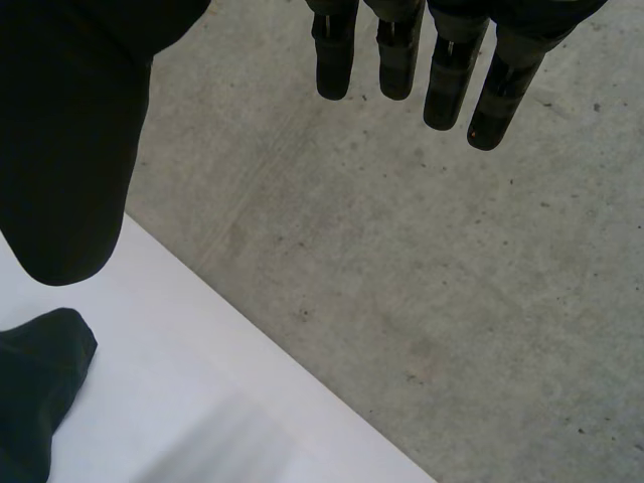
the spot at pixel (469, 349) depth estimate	0.615 m.
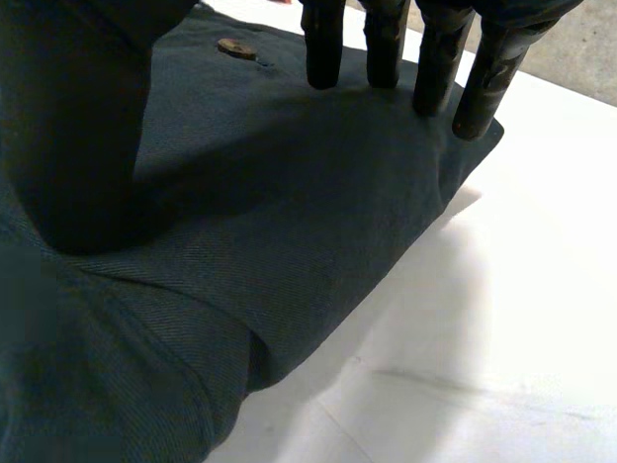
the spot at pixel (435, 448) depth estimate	0.121 m.
